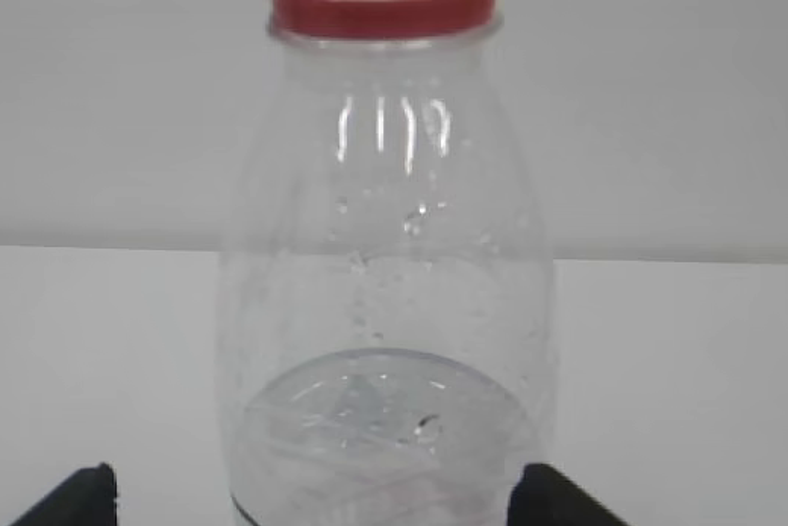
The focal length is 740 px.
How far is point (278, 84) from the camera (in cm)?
41.5
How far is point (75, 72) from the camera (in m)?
0.424
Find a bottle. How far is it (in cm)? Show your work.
Position in the image: (338, 311)
Edge pixels: (218, 363), (553, 363)
Apparent size = 553 - 218 = 335 px
Real size: about 16.4 cm
Depth = focal length * real size / apparent size = 740 * 16.4 / 335 = 36.2 cm
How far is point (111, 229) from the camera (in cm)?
48.5
